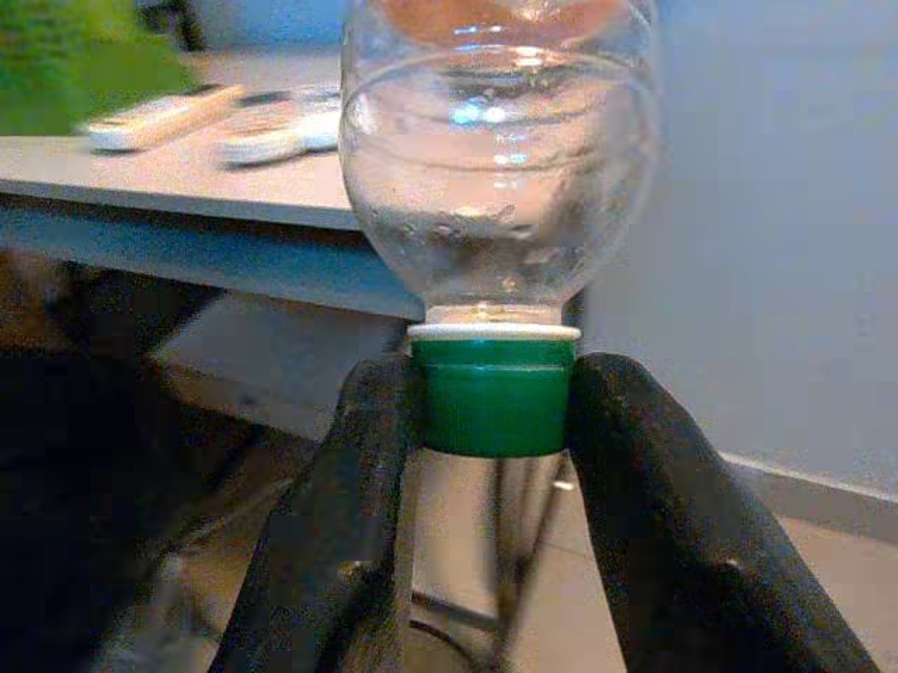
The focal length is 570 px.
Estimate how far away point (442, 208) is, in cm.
9.8
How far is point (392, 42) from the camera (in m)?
0.100
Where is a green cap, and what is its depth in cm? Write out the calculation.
Location: (497, 391)
Endpoints: (489, 456), (493, 338)
Apparent span = √((493 − 489)² + (456 − 338)²) = 118 px
Real span ≈ 1.9 cm
Depth = focal length × real span / apparent span = 570 × 1.9 / 118 = 9.2 cm
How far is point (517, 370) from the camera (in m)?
0.091
